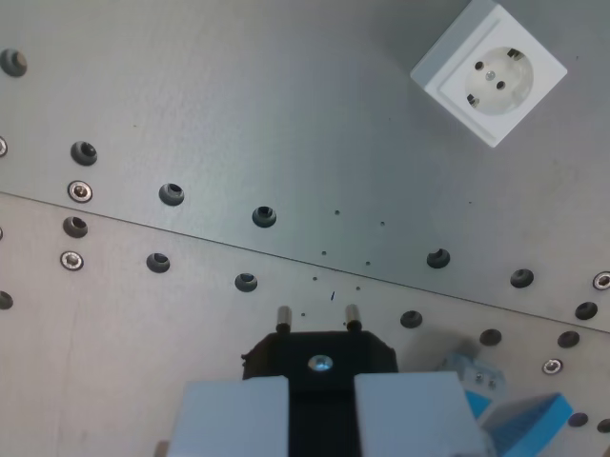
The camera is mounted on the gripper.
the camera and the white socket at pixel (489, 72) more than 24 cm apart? Yes
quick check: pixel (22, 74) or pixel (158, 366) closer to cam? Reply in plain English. Between pixel (22, 74) and pixel (158, 366), the one closer to the camera is pixel (22, 74).
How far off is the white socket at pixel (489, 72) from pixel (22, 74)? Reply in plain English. Pixel (22, 74) and the white socket at pixel (489, 72) sit about 30.3 cm from each other.
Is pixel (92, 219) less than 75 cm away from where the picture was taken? Yes
